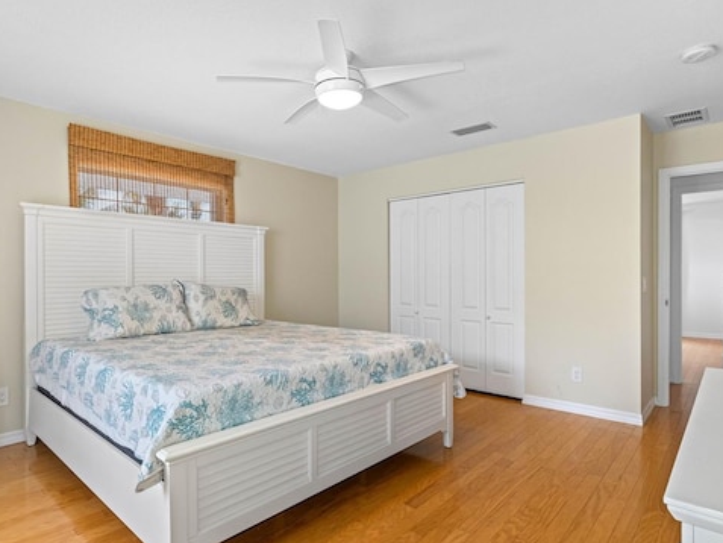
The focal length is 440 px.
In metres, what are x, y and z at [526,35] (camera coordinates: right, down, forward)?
(0.83, -1.20, 2.34)

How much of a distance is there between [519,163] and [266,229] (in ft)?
8.14

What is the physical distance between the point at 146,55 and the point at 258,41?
67cm

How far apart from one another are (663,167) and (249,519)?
13.9ft

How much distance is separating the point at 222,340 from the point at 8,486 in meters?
1.39

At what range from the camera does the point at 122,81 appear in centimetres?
270

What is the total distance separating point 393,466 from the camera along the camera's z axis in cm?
271

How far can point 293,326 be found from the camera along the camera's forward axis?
3664 mm

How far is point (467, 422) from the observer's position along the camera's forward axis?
353 cm

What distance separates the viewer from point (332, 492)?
2367mm

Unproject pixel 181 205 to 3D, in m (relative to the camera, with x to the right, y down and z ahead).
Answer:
(-1.65, -0.60, 3.92)

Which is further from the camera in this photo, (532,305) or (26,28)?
(532,305)

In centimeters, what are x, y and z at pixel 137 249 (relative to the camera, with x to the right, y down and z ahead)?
(-182, -18, 345)

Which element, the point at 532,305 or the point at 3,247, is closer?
the point at 3,247

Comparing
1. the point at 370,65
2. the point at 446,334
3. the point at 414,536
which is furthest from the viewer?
the point at 446,334

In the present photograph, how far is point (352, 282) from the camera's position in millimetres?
5452

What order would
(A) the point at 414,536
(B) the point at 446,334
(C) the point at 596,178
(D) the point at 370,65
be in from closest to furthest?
(A) the point at 414,536
(D) the point at 370,65
(C) the point at 596,178
(B) the point at 446,334

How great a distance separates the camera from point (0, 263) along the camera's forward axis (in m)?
2.86

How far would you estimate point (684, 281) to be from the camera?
27.5ft

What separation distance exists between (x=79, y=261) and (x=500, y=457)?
10.6 ft

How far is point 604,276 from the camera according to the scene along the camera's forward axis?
12.2 feet

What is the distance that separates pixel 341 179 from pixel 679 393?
4.22 metres

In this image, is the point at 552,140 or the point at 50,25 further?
the point at 552,140
